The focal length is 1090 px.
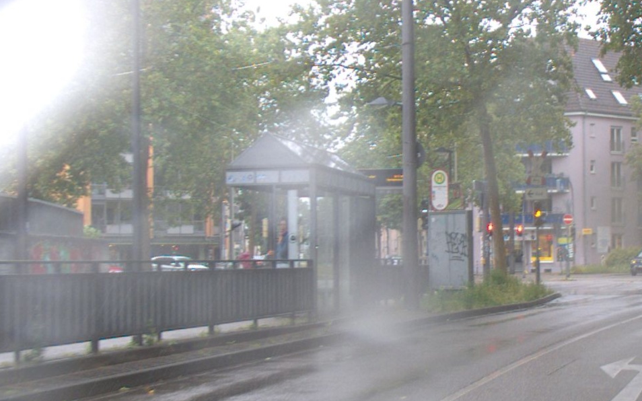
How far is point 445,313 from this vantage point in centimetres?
2312

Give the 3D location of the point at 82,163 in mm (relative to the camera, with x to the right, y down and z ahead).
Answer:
(-10377, -1566, 49062)

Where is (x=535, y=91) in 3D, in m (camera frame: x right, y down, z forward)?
(6.94, -3.40, 34.82)

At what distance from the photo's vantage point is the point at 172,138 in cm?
4956

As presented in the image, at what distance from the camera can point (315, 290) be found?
61.3 feet

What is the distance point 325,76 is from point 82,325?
74.0 feet

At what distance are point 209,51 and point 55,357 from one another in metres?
37.1

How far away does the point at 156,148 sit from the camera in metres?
46.4

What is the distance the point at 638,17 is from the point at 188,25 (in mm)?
29089

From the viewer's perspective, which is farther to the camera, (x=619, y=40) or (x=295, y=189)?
(x=619, y=40)

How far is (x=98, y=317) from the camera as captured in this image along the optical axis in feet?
41.2

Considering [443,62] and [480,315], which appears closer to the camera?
[480,315]

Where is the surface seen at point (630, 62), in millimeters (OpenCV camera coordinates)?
(7198, -3090, 24799)

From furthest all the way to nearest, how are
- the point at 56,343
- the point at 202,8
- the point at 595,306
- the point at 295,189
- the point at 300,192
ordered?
the point at 202,8, the point at 595,306, the point at 295,189, the point at 300,192, the point at 56,343

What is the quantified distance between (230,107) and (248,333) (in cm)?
3403

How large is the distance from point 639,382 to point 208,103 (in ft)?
131

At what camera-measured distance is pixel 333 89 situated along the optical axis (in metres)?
34.2

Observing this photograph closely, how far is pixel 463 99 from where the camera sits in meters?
32.9

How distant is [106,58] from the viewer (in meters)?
48.6

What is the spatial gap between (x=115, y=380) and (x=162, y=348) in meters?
1.79

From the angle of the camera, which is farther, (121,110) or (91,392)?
(121,110)

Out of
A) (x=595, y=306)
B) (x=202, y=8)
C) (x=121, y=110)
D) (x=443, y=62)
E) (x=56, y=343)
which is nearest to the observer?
(x=56, y=343)

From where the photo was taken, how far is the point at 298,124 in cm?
7957
